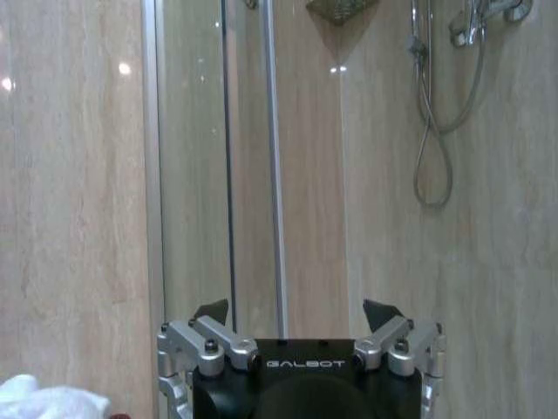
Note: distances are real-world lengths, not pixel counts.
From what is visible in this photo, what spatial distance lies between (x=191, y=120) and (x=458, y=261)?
0.936m

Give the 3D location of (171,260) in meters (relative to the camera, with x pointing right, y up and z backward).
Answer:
(-0.298, -0.096, -0.782)

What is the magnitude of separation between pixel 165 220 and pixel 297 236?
0.542 metres

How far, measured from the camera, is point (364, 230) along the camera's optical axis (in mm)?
1258

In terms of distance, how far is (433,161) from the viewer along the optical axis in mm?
1035

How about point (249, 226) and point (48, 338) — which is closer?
point (48, 338)

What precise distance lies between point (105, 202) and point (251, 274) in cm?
47.9

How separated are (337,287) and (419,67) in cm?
74.7

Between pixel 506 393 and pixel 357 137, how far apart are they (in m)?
0.867

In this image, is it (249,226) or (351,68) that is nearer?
(249,226)

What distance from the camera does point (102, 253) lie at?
71.7 cm

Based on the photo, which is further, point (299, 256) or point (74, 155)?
point (299, 256)

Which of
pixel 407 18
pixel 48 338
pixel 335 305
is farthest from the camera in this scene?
pixel 335 305

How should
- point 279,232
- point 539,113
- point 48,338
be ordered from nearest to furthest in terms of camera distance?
point 279,232 → point 48,338 → point 539,113

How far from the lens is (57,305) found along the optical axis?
0.658 m

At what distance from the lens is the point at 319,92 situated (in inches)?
49.57

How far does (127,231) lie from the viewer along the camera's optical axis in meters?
0.755

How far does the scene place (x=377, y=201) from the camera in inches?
47.47

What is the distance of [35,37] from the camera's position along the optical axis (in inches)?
25.59

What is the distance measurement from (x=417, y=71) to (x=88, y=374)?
126.1cm

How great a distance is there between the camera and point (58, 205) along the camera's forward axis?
66.5 cm

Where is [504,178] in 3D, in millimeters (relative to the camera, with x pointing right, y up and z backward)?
(704, 83, -876)

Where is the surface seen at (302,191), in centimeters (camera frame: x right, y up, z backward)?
(9.7, 7.0, -118.3)
